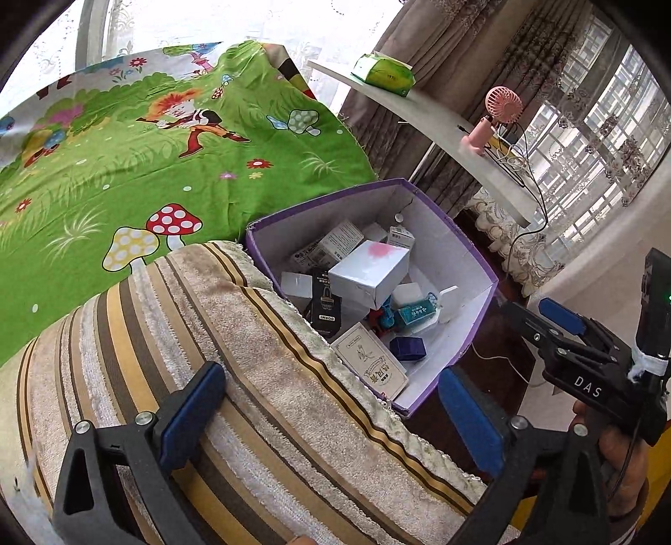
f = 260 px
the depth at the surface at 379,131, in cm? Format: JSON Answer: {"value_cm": 96.7}
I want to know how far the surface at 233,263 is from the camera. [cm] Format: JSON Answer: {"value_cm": 17.9}
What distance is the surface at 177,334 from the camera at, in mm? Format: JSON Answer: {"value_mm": 111}
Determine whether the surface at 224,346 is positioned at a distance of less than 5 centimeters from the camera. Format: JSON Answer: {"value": false}
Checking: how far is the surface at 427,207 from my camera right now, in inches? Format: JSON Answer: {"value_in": 15.9}
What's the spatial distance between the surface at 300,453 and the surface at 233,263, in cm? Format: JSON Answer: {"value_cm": 13.6}
